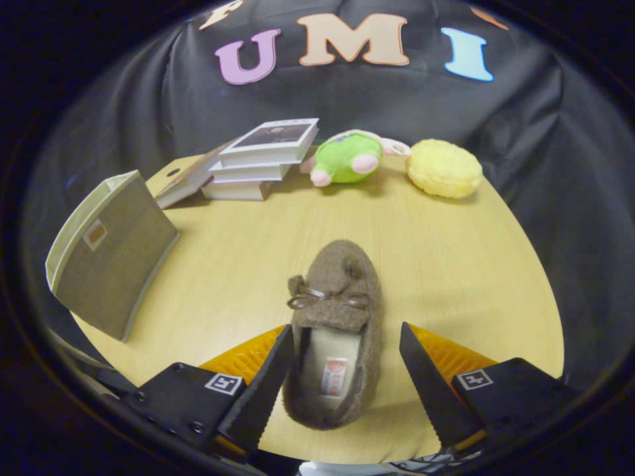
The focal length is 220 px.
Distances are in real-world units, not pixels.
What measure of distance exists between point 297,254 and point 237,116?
80.1cm

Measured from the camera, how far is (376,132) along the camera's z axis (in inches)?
26.68

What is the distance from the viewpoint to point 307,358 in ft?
0.559

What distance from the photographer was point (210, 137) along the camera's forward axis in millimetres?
804

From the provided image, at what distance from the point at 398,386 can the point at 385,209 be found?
1.068ft

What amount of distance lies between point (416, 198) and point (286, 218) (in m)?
0.254

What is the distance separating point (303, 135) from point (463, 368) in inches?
18.87

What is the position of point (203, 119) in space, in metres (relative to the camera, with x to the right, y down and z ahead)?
(-0.533, -0.601, 0.725)

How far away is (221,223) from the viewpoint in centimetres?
39.5

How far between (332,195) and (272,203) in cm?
12.0

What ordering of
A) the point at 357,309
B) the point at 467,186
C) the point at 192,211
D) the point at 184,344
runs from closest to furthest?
the point at 357,309 < the point at 184,344 < the point at 467,186 < the point at 192,211

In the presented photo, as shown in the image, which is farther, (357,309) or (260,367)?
(357,309)

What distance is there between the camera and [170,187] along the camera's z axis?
388mm

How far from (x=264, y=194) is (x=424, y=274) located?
345 millimetres

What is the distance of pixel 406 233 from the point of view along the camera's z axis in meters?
0.332

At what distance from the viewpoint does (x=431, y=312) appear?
0.231 metres

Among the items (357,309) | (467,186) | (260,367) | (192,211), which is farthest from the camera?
(192,211)

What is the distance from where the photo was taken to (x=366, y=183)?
1.451 ft

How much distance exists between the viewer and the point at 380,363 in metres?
0.195

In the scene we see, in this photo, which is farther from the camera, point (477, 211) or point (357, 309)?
point (477, 211)

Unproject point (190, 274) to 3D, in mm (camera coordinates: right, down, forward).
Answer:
(-218, 67, 318)

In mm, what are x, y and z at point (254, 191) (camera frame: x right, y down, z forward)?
(-129, -107, 418)

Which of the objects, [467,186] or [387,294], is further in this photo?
[467,186]
